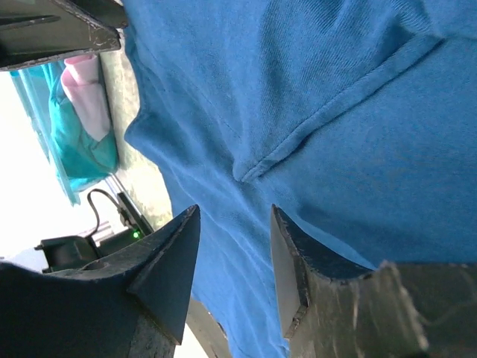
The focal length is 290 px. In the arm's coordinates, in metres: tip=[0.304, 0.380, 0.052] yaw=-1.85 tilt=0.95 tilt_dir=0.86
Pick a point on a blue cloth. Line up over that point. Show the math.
Blue cloth: at (325, 110)
Where the gripper would land: (277, 193)
Offset right in the picture: about 0.025 m
Offset up in the picture: about 0.054 m
Picture right, in the arm's axes = (cos(yaw), sin(yaw)) = (cos(-1.85), sin(-1.85)) = (-0.276, -0.961)
Picture up, in the arm's axes = (-sin(yaw), cos(yaw)) = (0.961, -0.276)
Move = offset right * picture right + offset up * picture up = 0.025 * (-0.276, -0.961) + 0.054 * (0.961, -0.276) = (0.045, -0.039) m
Goal = tip + move = (0.304, 0.380) + (0.045, -0.039) = (0.349, 0.341) m
Length of the move = sqrt(0.045^2 + (-0.039)^2) = 0.060 m
Lined up before the move (within 0.02 m)? 0.060 >= 0.02, so no
